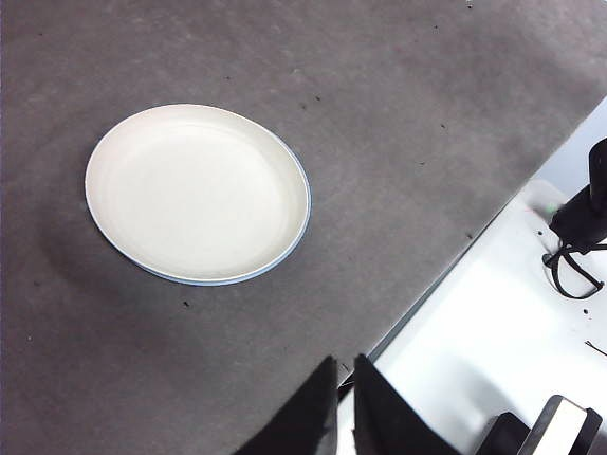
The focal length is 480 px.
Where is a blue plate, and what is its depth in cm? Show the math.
Location: (301, 226)
Opposite edges: (86, 194), (310, 194)
Size in the image = 310 − 86 = 224 px
True size ≈ 21.0 cm
Distance = focal length × true size ÷ size in the image = 480 × 21.0 ÷ 224 = 45.0 cm
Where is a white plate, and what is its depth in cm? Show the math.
Location: (196, 190)
Opposite edges: (86, 194), (310, 194)
Size in the image = 310 − 86 = 224 px
True size ≈ 21.0 cm
Distance = focal length × true size ÷ size in the image = 480 × 21.0 ÷ 224 = 45.0 cm
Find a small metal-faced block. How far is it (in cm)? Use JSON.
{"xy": [551, 444], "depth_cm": 37.8}
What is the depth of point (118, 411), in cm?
38.6
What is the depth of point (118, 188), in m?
0.46
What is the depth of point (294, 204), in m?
0.50
